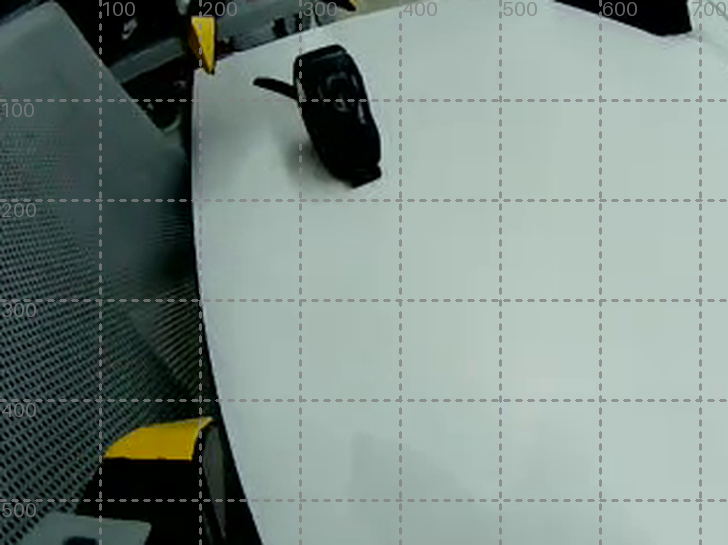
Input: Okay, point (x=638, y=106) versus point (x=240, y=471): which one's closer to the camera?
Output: point (x=240, y=471)
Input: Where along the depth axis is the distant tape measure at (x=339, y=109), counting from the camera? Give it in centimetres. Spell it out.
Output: thirty-two centimetres
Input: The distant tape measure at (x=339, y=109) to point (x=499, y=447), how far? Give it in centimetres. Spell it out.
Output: twenty-four centimetres
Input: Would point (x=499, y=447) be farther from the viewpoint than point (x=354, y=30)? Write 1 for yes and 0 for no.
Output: 0
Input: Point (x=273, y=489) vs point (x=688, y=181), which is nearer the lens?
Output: point (x=273, y=489)
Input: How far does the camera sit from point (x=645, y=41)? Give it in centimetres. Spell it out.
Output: forty-seven centimetres
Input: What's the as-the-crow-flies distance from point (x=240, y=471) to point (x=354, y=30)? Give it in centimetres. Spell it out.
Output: fifty-nine centimetres
